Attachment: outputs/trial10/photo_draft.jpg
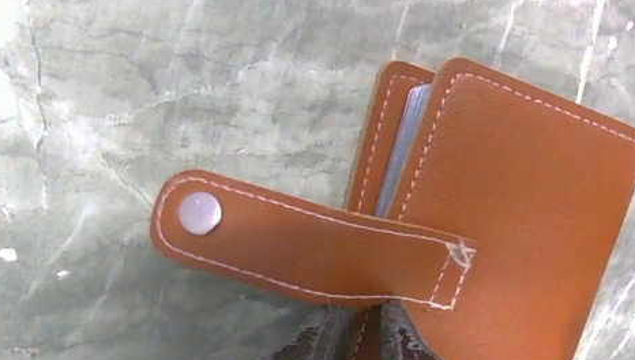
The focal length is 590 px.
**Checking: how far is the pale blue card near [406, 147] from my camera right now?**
~148 mm

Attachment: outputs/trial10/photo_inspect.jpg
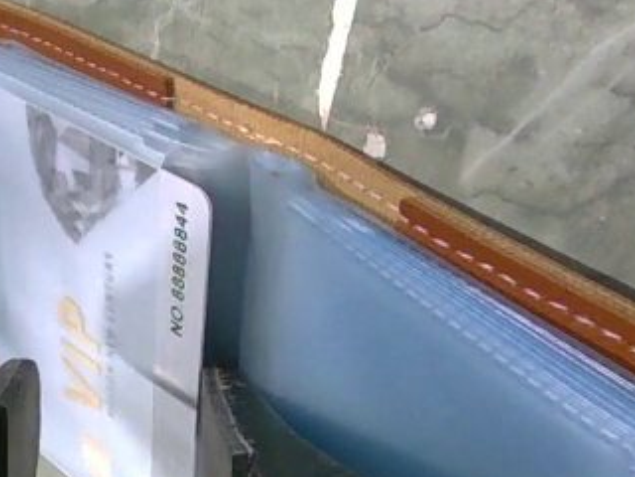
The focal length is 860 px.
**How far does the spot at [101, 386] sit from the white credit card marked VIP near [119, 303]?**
~23 mm

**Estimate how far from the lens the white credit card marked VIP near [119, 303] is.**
~145 mm

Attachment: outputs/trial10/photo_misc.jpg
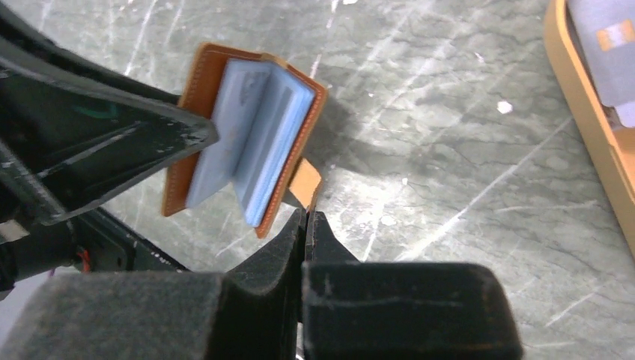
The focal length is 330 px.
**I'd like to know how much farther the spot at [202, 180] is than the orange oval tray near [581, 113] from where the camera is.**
~53 mm

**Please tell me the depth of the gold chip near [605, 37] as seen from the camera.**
~129 mm

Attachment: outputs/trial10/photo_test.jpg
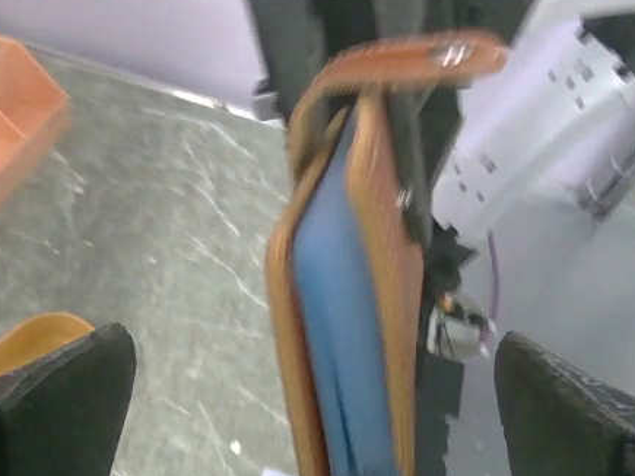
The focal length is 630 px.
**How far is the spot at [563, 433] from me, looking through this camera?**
~101 mm

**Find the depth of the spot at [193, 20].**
~815 mm

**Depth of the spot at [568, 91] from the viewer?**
~500 mm

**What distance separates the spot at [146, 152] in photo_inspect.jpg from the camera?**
~128 mm

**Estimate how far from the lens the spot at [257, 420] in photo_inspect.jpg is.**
~113 mm

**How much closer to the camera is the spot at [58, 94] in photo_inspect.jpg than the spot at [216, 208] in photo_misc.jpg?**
139 mm

